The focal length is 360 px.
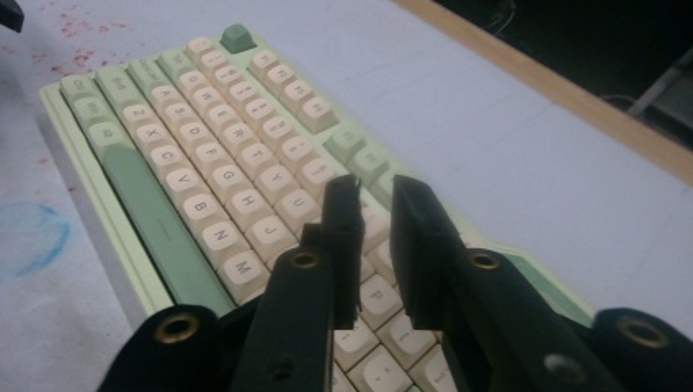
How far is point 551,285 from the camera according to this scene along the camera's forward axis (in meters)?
0.16

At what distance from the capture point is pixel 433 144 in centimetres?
26.0

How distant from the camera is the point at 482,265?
7.2 cm

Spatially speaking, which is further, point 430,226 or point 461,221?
point 461,221

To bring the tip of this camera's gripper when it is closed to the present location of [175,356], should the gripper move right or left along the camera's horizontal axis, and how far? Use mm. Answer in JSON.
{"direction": "left", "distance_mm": 35}

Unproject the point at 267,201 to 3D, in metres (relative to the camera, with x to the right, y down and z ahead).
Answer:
(-0.038, 0.003, 0.173)

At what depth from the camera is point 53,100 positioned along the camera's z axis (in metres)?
0.20

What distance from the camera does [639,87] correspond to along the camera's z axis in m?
1.25

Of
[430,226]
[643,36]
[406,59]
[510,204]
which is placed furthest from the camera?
[643,36]

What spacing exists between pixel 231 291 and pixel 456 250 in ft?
0.33

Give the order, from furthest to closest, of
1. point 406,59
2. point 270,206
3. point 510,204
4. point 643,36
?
1. point 643,36
2. point 406,59
3. point 510,204
4. point 270,206

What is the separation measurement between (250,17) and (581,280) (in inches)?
13.37

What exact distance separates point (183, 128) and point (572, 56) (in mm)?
1629

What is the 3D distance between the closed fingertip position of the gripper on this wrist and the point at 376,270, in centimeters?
4.7

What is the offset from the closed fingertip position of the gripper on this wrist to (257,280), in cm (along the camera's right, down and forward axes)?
(-4.5, 2.8, 3.2)

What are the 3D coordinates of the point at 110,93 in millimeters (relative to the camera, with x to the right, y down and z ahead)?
(-133, -58, 199)

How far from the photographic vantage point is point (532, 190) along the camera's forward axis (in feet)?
0.81

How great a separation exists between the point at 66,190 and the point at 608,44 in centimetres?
165.3

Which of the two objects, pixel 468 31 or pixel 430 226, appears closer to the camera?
pixel 430 226

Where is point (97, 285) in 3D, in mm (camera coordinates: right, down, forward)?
(-114, 41, 161)

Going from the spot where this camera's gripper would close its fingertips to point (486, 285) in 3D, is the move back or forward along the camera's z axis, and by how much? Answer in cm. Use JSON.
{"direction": "back", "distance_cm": 4.7}

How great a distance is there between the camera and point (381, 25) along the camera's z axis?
0.36 metres

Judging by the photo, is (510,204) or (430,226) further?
(510,204)

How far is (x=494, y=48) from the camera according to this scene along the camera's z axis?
37.9 centimetres

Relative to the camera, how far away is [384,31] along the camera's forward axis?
1.168 ft

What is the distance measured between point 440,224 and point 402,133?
19.0 cm
